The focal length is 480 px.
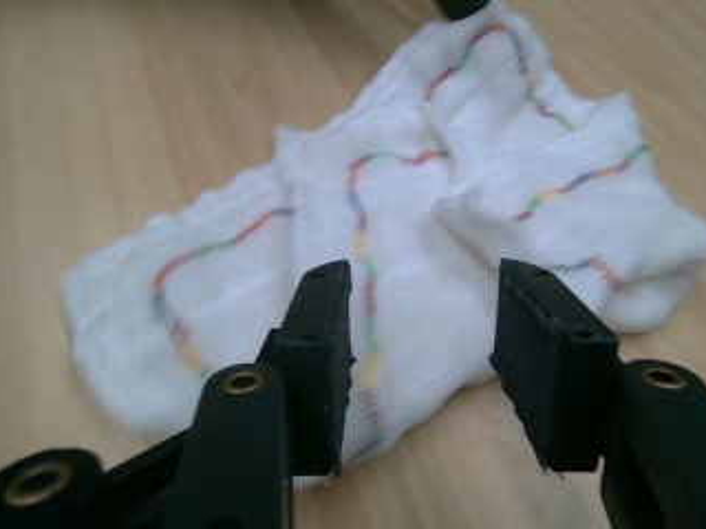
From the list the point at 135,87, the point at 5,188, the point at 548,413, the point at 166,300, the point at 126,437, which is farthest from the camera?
the point at 135,87

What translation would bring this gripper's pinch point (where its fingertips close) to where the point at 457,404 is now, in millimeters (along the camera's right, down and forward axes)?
(21, 43, 55)

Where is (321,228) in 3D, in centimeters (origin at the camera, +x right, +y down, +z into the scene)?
(-1.2, -1.4, 19.2)

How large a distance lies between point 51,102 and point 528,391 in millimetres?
253

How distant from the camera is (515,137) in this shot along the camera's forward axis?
241 millimetres

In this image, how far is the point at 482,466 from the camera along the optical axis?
0.16m

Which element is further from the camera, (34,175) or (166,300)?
(34,175)

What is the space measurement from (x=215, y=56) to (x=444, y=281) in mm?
183

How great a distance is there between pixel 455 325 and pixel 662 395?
0.11 metres

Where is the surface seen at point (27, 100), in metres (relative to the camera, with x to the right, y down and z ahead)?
(-0.154, -0.078, 0.237)

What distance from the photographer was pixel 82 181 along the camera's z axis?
211 millimetres

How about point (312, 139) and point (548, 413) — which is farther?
point (312, 139)

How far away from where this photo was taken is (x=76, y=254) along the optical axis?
7.51 inches

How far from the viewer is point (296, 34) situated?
0.921 feet

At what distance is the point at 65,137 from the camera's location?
0.22m

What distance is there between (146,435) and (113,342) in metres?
0.04

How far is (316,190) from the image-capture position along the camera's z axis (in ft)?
0.67

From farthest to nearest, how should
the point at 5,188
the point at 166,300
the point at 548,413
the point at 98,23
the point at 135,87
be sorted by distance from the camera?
the point at 98,23
the point at 135,87
the point at 5,188
the point at 166,300
the point at 548,413

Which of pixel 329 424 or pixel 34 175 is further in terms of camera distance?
pixel 34 175

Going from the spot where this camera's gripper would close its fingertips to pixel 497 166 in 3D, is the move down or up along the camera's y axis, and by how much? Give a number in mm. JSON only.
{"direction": "up", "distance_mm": 49}

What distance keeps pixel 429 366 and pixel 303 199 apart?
0.09m

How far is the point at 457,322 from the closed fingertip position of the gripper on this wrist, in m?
0.07

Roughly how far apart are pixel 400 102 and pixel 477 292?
108 mm

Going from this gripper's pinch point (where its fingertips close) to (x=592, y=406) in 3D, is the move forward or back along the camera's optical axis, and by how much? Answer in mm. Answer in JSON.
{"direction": "back", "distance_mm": 40}

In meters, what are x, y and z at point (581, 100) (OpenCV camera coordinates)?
(0.129, -0.093, 0.262)

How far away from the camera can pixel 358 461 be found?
0.505 ft

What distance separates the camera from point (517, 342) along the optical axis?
8.8 centimetres
